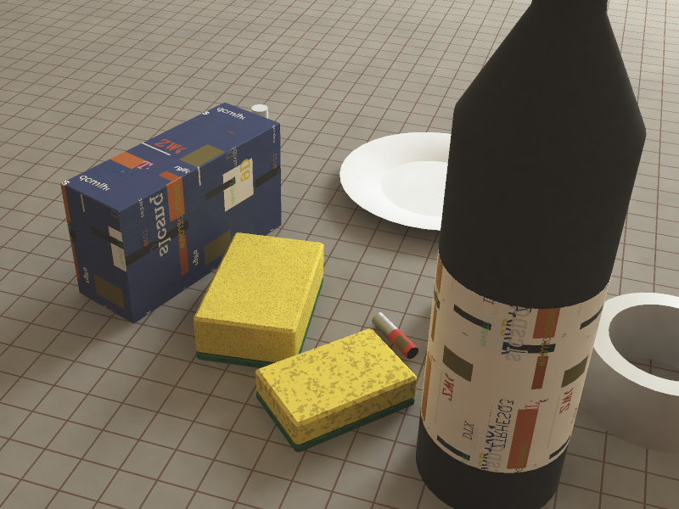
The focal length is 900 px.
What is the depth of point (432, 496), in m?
0.53
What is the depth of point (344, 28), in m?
1.13
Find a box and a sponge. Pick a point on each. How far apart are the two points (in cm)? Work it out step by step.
Box: pixel (172, 208), depth ≈ 63.4 cm
Sponge: pixel (334, 388), depth ≈ 56.2 cm
Gap in the image plane ≈ 16.4 cm
Depth gap = 63.4 - 56.2 = 7.2 cm
Distance = sqrt(gap in the image plane^2 + depth gap^2) = sqrt(16.4^2 + 7.2^2) = 17.9 cm
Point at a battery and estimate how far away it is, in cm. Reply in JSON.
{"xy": [395, 336], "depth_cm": 63.0}
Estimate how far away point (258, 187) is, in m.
0.71
